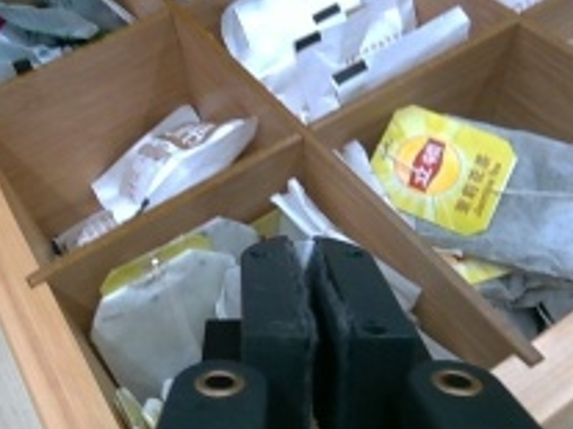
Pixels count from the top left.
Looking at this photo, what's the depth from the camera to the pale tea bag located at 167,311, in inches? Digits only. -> 5.4
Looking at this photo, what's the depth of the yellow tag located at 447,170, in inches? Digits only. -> 6.0
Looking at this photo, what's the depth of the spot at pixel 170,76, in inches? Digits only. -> 7.7
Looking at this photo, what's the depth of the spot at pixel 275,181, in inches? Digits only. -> 5.7
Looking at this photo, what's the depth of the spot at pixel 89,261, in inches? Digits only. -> 5.0
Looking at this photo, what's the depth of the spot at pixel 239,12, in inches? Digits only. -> 7.5
